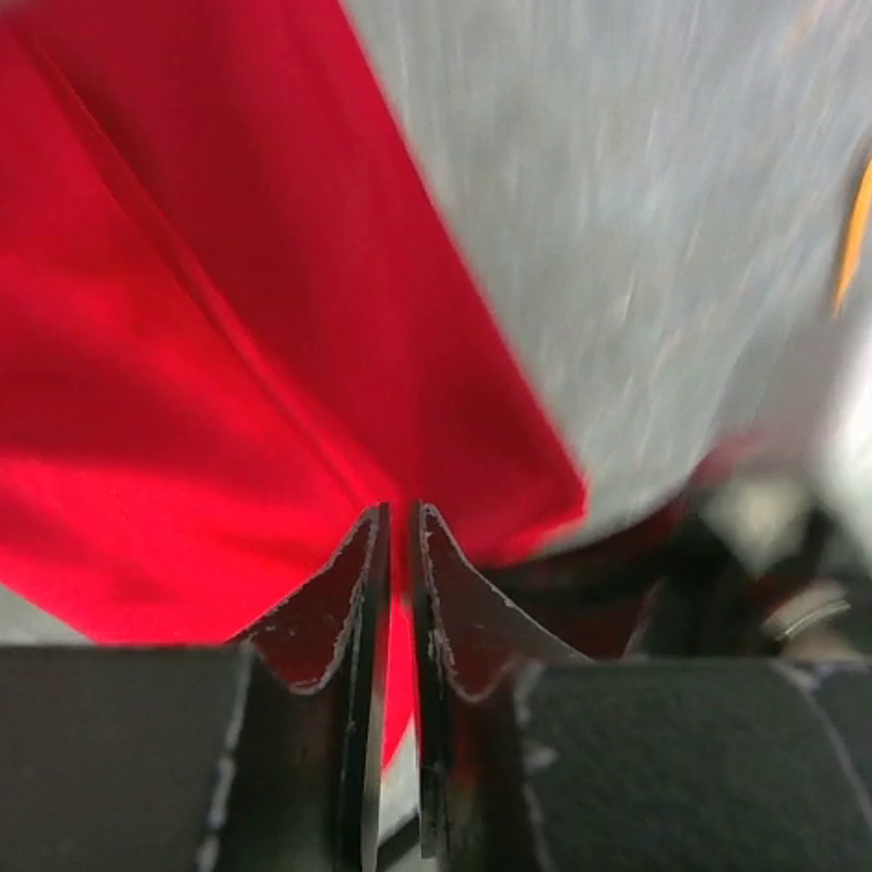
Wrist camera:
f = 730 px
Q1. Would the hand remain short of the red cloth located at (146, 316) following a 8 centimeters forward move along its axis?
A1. No.

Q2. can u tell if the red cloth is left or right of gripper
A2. I'd say left.

